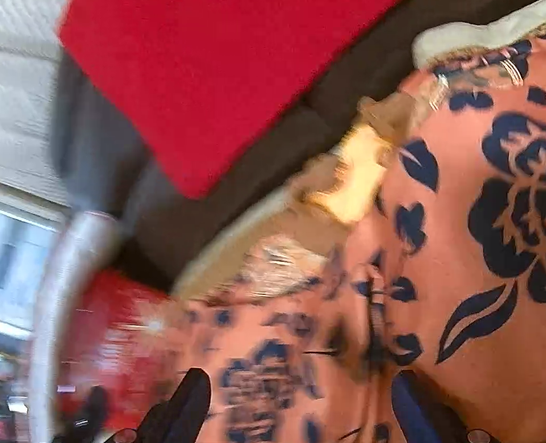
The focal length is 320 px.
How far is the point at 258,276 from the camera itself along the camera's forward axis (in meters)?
0.299

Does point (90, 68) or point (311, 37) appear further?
point (90, 68)

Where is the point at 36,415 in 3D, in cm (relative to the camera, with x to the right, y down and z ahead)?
(-51.3, 36.6, 44.3)

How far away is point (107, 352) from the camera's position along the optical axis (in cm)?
55.5

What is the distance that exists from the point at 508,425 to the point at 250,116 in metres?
0.391

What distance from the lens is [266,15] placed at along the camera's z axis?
305mm

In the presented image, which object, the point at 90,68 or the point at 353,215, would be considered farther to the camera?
the point at 90,68

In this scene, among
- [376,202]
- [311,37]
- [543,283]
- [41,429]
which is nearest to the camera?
[543,283]

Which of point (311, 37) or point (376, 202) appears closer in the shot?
point (376, 202)

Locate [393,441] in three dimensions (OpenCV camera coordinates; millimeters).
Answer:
(57, 103, 119)

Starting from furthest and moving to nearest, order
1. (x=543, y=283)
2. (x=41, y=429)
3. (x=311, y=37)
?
(x=41, y=429) > (x=311, y=37) > (x=543, y=283)

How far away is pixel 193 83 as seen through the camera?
0.401 meters

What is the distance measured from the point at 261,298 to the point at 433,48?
0.270 m

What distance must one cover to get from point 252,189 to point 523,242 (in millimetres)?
388

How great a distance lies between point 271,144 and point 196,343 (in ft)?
0.869

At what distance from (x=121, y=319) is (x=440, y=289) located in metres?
0.647

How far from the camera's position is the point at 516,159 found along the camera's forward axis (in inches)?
4.25

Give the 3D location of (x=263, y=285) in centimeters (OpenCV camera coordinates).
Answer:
(-0.9, 5.8, 28.5)

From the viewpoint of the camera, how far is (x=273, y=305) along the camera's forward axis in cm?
25.8

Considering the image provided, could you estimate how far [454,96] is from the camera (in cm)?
14.7

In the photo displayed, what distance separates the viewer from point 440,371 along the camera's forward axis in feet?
0.373

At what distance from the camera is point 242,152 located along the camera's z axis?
433 millimetres

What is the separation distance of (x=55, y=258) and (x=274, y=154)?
0.486m
